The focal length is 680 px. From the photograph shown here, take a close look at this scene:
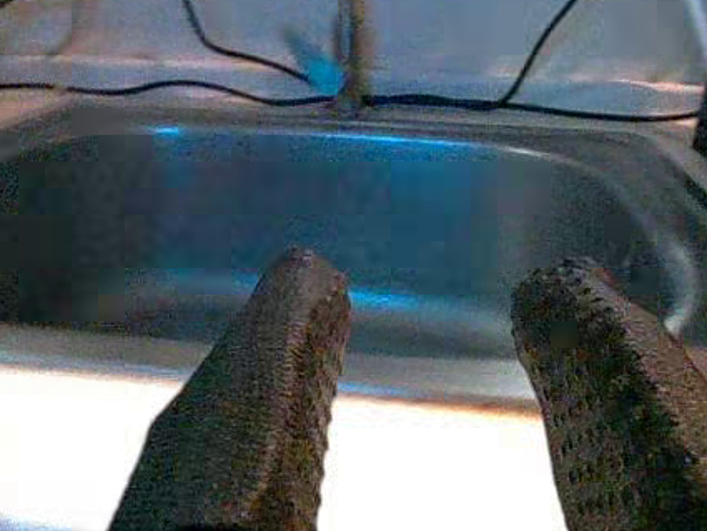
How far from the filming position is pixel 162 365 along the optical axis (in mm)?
245

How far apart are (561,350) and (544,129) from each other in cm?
52.5

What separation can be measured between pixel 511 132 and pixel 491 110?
6.3 cm

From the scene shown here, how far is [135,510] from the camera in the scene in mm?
63

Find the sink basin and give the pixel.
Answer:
[325,242]

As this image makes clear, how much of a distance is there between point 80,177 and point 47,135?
0.042 metres

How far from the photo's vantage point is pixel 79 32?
661 mm

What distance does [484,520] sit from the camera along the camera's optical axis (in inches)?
7.04

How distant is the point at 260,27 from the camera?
2.081 feet

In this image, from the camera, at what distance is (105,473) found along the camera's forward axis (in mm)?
197

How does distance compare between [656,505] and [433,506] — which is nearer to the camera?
[656,505]

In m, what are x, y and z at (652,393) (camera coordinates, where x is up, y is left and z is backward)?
(-0.013, -0.031, -0.067)

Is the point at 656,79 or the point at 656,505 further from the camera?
the point at 656,79

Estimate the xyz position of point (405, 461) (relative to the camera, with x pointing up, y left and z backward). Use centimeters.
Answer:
(-5.8, -1.5, -20.0)

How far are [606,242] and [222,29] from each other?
41.3 centimetres

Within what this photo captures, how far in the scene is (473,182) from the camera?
0.563 meters

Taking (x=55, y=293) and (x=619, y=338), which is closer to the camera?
(x=619, y=338)

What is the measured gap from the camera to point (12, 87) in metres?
0.686
